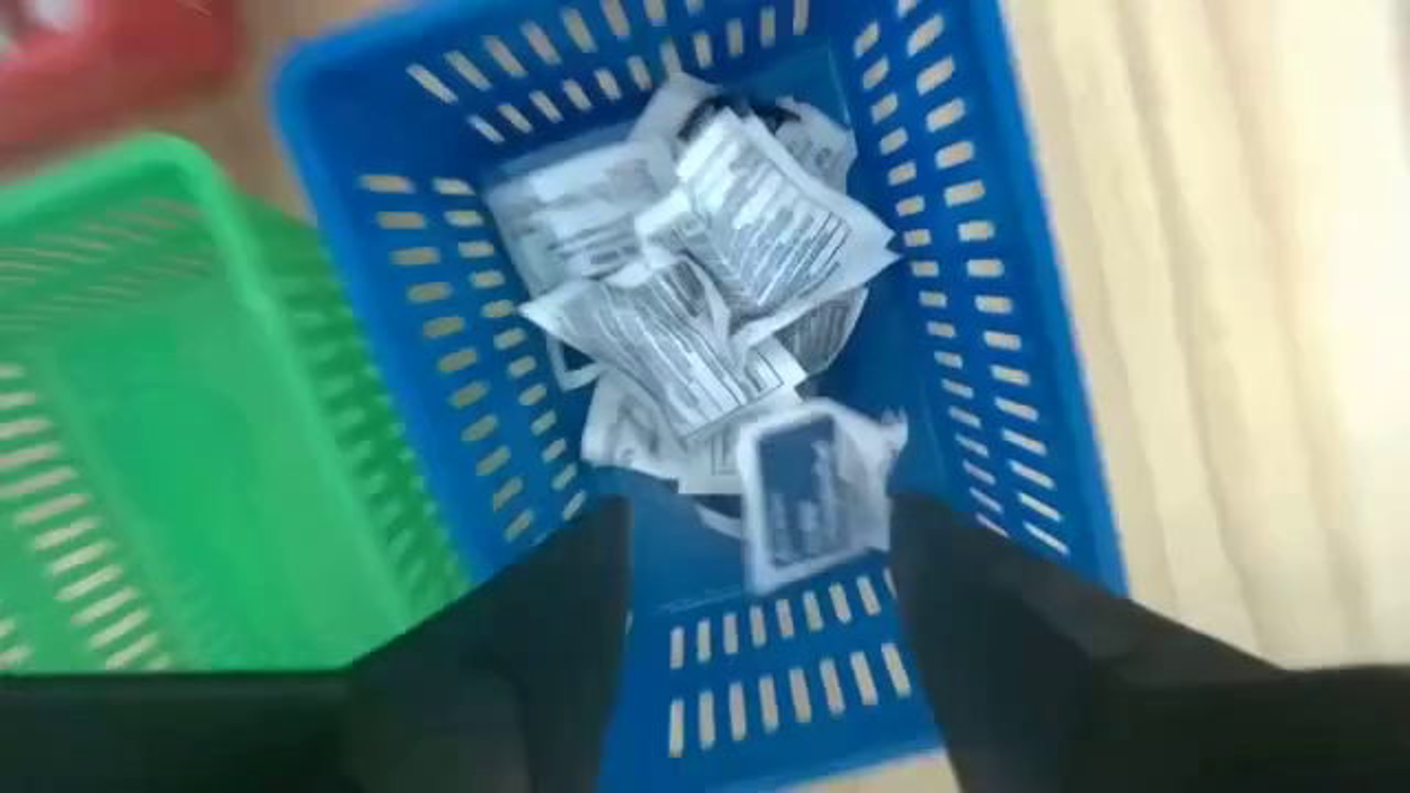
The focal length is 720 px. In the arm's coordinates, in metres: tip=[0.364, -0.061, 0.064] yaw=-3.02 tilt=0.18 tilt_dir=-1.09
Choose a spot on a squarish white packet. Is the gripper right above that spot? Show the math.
Squarish white packet: pixel (814, 496)
Spot straight below the gripper: (765, 439)
Error right in the picture ~ 0.011 m
Error up in the picture ~ -0.014 m
Picture right, in the arm's axes = (cos(yaw), sin(yaw)) = (cos(-3.02), sin(-3.02)) = (-0.993, -0.121)
Picture up, in the arm's axes = (-sin(yaw), cos(yaw)) = (0.121, -0.993)
Move = error right * picture right + error up * picture up = 0.011 * (-0.993, -0.121) + (-0.014) * (0.121, -0.993) = (-0.013, 0.013) m
New position = tip + move = (0.364, -0.061) + (-0.013, 0.013) = (0.351, -0.048) m
Length of the move = sqrt((-0.013)**2 + 0.013**2) = 0.018 m
Lined up (within 0.02 m)? 0.018 < 0.02, so yes
